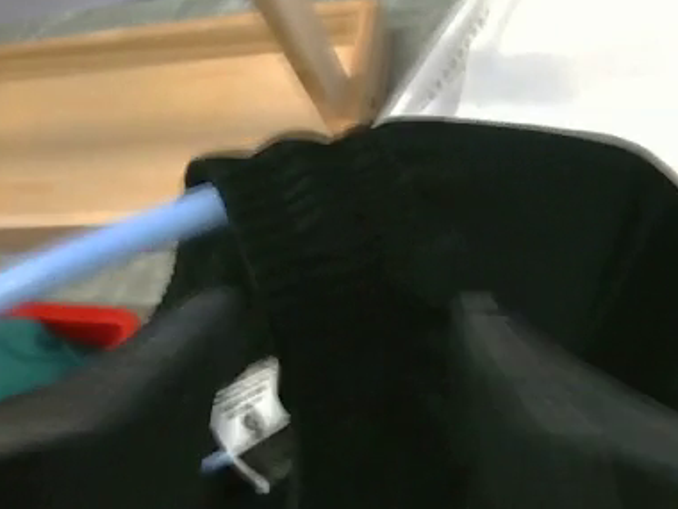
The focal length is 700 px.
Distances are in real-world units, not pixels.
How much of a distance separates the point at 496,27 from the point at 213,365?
502 mm

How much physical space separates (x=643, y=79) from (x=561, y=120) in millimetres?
66

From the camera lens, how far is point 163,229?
0.560 feet

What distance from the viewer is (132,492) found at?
9.5cm

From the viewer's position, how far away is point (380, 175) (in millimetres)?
172

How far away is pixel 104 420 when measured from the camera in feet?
0.278

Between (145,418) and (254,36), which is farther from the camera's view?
(254,36)

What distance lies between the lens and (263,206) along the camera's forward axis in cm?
16.5

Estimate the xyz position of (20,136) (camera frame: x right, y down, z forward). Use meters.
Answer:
(-0.359, -0.133, 0.796)

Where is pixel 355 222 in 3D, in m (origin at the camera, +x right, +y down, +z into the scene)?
(0.004, -0.008, 0.166)

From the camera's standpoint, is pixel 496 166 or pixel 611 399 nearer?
pixel 611 399

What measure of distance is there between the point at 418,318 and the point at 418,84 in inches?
16.19

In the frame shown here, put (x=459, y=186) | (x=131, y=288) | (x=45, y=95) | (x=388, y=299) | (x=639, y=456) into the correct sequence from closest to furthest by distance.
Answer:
(x=639, y=456)
(x=388, y=299)
(x=459, y=186)
(x=131, y=288)
(x=45, y=95)

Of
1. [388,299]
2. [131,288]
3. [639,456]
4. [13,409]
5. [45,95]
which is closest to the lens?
[639,456]

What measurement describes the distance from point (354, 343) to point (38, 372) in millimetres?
453

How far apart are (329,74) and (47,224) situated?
30.3 cm

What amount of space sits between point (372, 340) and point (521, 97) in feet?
1.392

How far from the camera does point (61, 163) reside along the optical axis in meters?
0.756

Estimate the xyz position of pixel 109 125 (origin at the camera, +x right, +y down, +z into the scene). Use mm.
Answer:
(-246, -139, 756)

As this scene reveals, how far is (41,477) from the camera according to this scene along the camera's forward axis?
0.230 feet

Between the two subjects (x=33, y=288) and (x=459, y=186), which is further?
(x=459, y=186)

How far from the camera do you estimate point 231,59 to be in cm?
73.8

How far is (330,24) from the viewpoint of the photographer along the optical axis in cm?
67.5
